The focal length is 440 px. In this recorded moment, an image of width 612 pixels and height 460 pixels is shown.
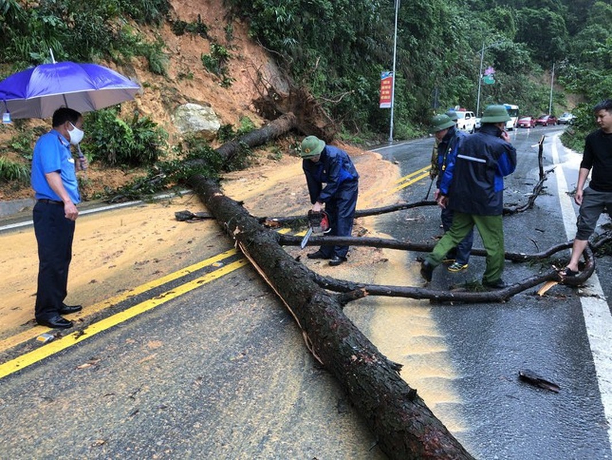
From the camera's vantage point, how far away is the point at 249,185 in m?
9.63

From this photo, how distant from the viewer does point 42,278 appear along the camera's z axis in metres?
3.64

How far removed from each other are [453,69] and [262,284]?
1634 inches

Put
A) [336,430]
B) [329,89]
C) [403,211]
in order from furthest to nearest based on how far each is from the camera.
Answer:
[329,89] → [403,211] → [336,430]

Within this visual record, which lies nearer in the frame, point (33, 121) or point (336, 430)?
point (336, 430)

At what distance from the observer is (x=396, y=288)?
4.05 metres

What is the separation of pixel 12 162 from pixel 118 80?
496 centimetres

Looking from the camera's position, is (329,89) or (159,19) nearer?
(159,19)

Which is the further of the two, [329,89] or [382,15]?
[382,15]

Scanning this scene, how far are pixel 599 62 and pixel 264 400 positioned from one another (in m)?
45.4

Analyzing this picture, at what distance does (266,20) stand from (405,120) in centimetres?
1305

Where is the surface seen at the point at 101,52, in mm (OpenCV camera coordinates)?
(-5266, -4572, 11383)

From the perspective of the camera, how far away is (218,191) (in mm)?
7715

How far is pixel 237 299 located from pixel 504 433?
8.22ft

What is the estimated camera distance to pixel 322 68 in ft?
66.8

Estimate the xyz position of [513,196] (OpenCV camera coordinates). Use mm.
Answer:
(4167, -674, 8883)

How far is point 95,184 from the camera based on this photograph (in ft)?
28.8

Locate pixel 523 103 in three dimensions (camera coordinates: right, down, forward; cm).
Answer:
(2779, -1615, 5644)

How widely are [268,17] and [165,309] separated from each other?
630 inches

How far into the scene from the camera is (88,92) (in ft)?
15.5

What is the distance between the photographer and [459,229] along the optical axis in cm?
466

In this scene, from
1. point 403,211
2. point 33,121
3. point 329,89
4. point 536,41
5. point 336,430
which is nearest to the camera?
point 336,430

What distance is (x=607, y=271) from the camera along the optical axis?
4.89 meters
